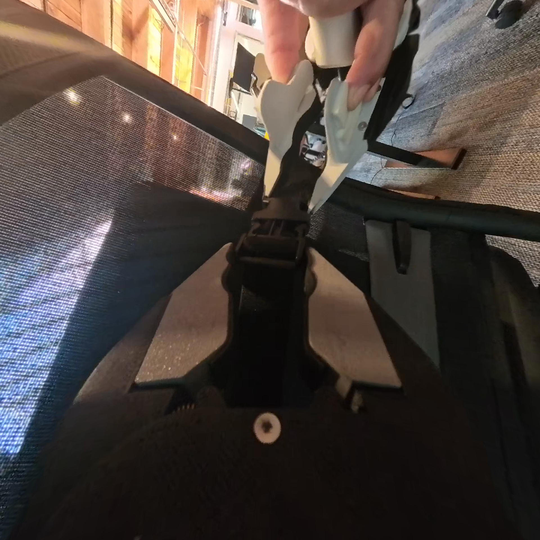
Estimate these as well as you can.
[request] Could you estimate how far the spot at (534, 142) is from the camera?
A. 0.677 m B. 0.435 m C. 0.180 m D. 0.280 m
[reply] A.
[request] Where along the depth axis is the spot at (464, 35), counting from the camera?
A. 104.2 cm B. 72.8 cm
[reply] A.
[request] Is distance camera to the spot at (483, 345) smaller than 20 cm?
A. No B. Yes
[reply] A.
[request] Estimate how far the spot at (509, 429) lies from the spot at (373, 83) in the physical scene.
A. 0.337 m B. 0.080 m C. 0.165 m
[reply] A.
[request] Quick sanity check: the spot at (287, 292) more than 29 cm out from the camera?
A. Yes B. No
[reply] B.
